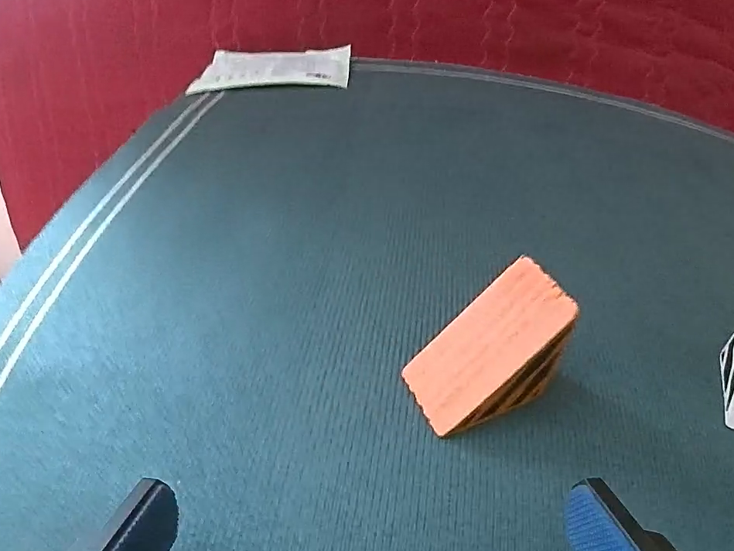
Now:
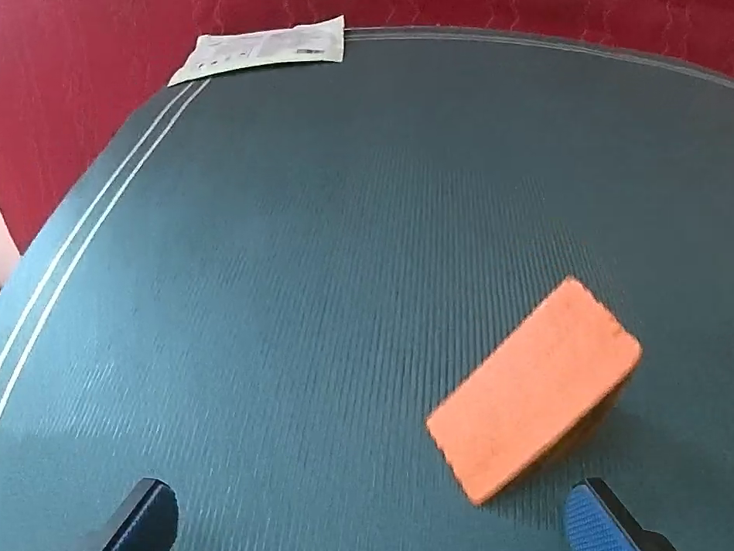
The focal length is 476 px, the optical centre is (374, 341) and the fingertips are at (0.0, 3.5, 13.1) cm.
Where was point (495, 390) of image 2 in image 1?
[458, 343]
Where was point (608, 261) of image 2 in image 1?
[572, 264]
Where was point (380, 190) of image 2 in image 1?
[376, 199]
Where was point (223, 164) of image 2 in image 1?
[231, 168]
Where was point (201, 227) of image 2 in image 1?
[206, 222]
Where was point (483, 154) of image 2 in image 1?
[465, 175]
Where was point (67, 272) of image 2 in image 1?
[72, 266]
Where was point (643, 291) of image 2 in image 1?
[605, 293]
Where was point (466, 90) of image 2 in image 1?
[454, 121]
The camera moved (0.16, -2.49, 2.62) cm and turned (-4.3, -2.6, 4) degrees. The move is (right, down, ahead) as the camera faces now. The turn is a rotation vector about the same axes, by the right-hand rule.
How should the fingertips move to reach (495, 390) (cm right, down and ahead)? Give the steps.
Match in image 1: (458, 343)
Lens distortion: small
With the camera's turn undone = (458, 343) rotated by (4.3, 2.6, -4) degrees = (479, 300)
Parallax in y = 300 − 390 = -90 px
Pixels from centre = 300 − 341 = -41 px
Depth = (focal length × move down − pixels from centre × move ahead) / parallax = (476 × (-2.49) − (-41) × 2.62) / (-90) = (-1185.24 − (-107.42)) / (-90) = -1077.82 / (-90) = 12.0 cm
Right of the camera = (x − centre x) × depth / focal length = (495 − 374) × 12.0 / 476 = 3.1 cm
Down from the camera = (y − centre y) × depth / focal length = (390 − 341) × 12.0 / 476 = 1.2 cm
From the fingertips = (right, down, depth) − fingertips = (3.1, 1.2, 12.0) − (0.0, 3.5, 13.1) = (3.1, -2.3, -1.1) cm
Between the fingers? no
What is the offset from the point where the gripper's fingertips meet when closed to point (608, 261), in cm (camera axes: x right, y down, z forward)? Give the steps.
Match in image 1: (572, 264)
Lens distortion: significant, but it mostly cancels in the depth
With the camera's turn undone = (572, 264) rotated by (4.3, 2.6, -4) degrees = (594, 210)
Parallax in y = 210 − 261 = -51 px
Pixels from centre = 210 − 341 = -131 px
Depth = (focal length × move down − pixels from centre × move ahead) / parallax = (476 × (-2.49) − (-131) × 2.62) / (-51) = (-1185.24 − (-343.22)) / (-51) = -842.02 / (-51) = 16.5 cm
Right of the camera ≈ 8.9 cm
Down from the camera ≈ -3.1 cm
From the fingertips = (right, down, depth) − fingertips = (8.9, -3.1, 16.5) − (0.0, 3.5, 13.1) = (8.9, -6.6, 3.4) cm
Between the fingers? no
